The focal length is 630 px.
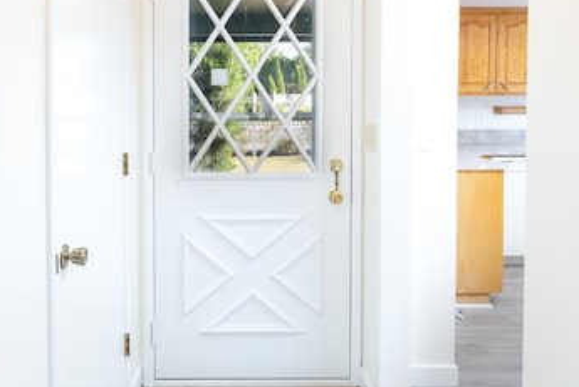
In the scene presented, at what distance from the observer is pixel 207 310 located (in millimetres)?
3067

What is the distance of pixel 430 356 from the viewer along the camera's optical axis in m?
3.28

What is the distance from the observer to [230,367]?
311cm

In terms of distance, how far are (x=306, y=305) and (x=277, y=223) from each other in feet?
1.40

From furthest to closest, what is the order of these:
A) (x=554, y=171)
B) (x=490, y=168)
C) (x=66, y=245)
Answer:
(x=490, y=168) > (x=66, y=245) > (x=554, y=171)

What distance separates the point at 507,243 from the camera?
5726 millimetres

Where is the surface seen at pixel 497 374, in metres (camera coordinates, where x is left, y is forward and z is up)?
(-1.06, 3.43, -0.94)

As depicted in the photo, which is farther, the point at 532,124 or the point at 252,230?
the point at 252,230

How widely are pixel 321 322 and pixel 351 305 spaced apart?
0.55 ft

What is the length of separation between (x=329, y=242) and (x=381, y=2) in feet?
3.74

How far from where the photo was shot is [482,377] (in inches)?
133

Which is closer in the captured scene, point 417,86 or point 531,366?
point 531,366

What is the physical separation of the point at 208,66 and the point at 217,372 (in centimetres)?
150

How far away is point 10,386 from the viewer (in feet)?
4.28

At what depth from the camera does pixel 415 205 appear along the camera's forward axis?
3.24 metres

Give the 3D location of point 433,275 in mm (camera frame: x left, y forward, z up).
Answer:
(-722, 3306, -416)

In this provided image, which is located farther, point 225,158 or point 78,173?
point 225,158

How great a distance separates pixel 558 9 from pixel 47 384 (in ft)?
4.76

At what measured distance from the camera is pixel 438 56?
124 inches

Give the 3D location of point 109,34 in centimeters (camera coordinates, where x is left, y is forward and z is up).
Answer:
(68, 230, 60)

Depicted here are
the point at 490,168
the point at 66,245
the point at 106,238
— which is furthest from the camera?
the point at 490,168

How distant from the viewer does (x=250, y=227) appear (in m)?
3.06

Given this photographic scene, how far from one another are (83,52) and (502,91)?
483cm
